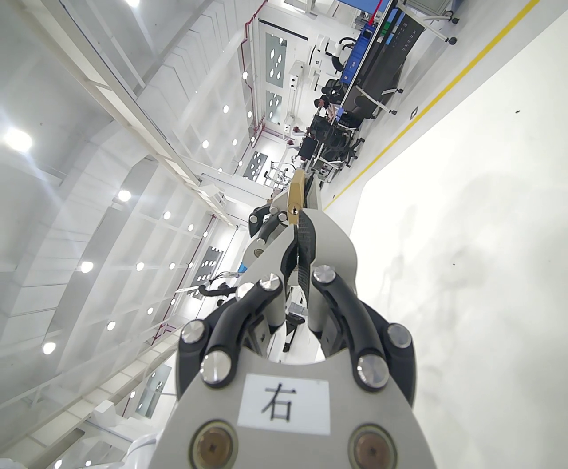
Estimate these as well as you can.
Let me know the depth of the surface at [115, 395]. [centimetres] Tell me briefly.
Answer: Approximately 373 cm.
Which one is more distant from the lens: the surface at [161, 197] or the surface at [517, 345]? Tell me briefly.
Answer: The more distant is the surface at [161, 197].
Which is farther out, the surface at [151, 368] or the surface at [180, 394]? Tell me briefly.
Answer: Probably the surface at [151, 368].
The surface at [86, 384] to the surface at [517, 345], how far? [centimetres] Tell me briefly.
Answer: I'd say 585 cm.
Compute the depth of the surface at [120, 167] in camera coordinates. [centimetres] Tell me briefly.
Answer: 304 cm from the camera.
Tell me the distance between the camera and the surface at [86, 384]. [centimetres] Tell me briefly.
Answer: 339 cm.
